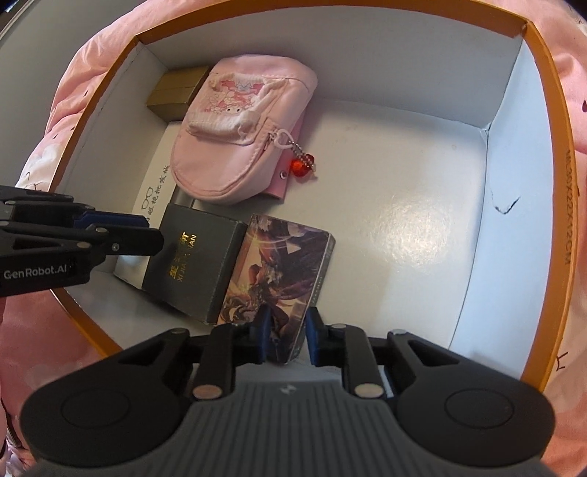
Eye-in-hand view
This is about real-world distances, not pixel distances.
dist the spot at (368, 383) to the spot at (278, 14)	19.9 centimetres
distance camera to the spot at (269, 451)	4.0 centimetres
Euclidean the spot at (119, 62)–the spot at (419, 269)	29.2 centimetres
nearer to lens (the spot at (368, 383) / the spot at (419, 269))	the spot at (368, 383)
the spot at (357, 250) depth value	18.4 centimetres
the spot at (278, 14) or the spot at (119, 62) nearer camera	the spot at (278, 14)
